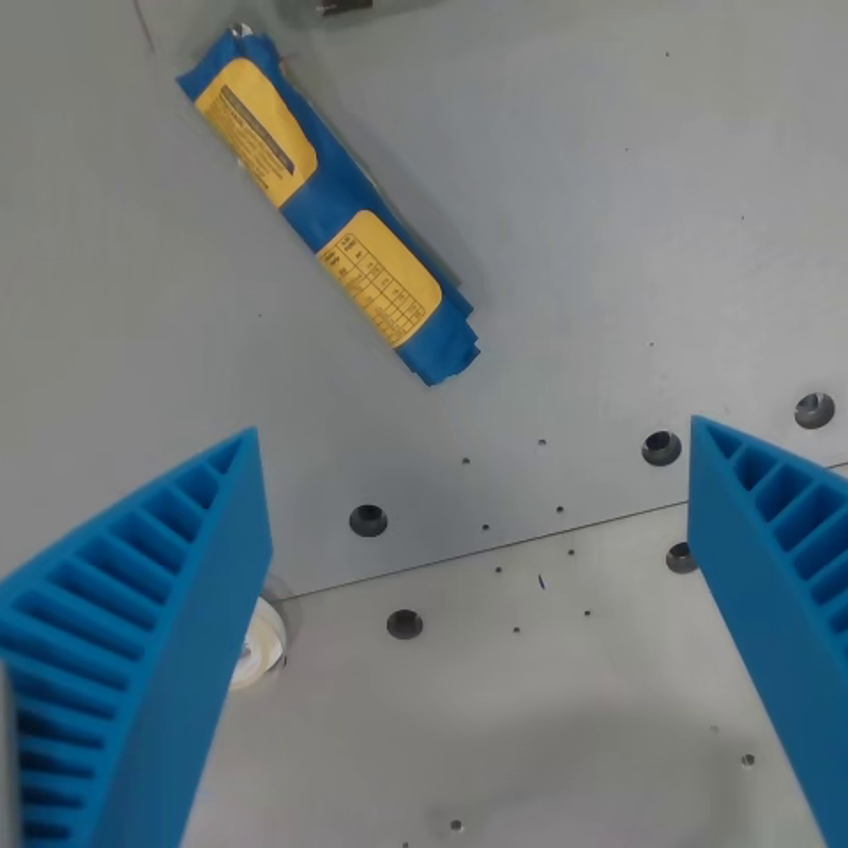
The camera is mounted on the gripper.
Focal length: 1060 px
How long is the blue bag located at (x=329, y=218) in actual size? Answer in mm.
152 mm
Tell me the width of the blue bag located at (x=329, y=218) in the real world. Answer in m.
0.036 m
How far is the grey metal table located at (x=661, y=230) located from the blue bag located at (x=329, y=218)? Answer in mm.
139 mm
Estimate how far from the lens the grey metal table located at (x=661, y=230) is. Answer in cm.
44.6 cm
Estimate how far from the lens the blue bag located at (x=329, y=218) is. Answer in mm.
406 mm
